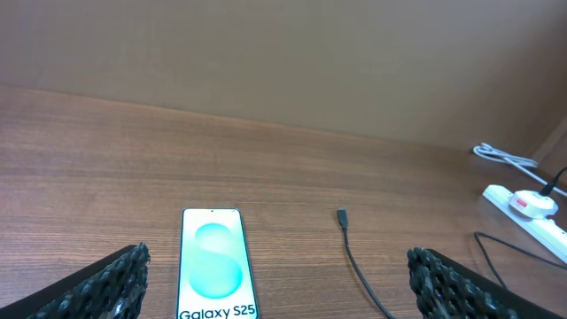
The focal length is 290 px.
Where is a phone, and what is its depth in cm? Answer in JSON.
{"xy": [215, 291], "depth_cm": 26.0}
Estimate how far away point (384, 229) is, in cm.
41.4
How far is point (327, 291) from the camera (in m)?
0.300
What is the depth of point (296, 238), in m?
0.355
